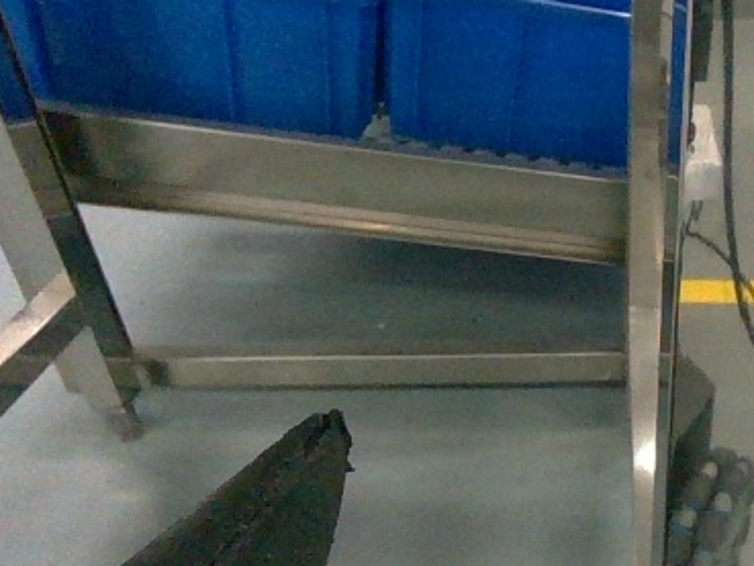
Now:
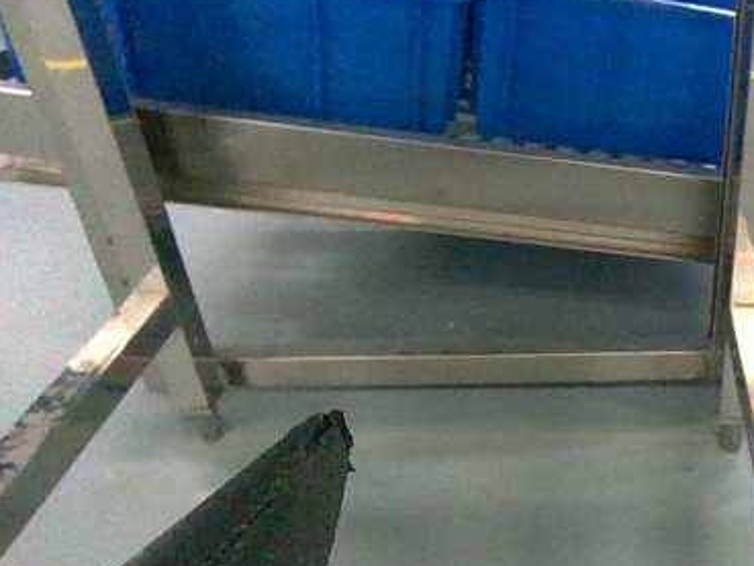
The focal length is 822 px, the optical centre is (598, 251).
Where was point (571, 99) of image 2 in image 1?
[483, 102]
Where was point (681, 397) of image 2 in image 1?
[597, 398]
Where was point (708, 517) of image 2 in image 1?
[612, 519]
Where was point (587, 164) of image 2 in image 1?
[497, 167]
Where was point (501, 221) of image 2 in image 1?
[415, 224]
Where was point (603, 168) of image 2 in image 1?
[513, 171]
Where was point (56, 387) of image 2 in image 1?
out of view
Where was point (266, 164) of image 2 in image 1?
[179, 167]
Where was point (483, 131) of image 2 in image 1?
[398, 134]
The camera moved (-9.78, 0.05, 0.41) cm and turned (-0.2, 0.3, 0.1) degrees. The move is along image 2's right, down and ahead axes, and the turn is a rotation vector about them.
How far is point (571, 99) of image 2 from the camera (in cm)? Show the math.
Match in image 1: (483, 102)
Lens distortion: small
Corrected for the turn = (483, 102) rotated by (0.2, -0.3, -0.1) degrees = (478, 99)
Disparity in x = 478 − 571 = -93 px
Pixels from centre = 478 − 598 = -120 px
Depth = (focal length × move right − pixels from centre × move ahead) / disparity = (822 × (-9.78) − (-120) × 0.41) / (-93) = (-8039.16 − (-49.2)) / (-93) = -7989.96 / (-93) = 85.9 cm
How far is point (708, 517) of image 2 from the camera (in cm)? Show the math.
Match in image 1: (612, 519)
Lens distortion: small
Corrected for the turn = (612, 519) rotated by (0.2, -0.3, -0.1) degrees = (608, 516)
Disparity in x = 608 − 708 = -100 px
Pixels from centre = 608 − 598 = 10 px
Depth = (focal length × move right − pixels from centre × move ahead) / disparity = (822 × (-9.78) − 10 × 0.41) / (-100) = (-8039.16 − 4.1) / (-100) = -8043.26 / (-100) = 80.4 cm
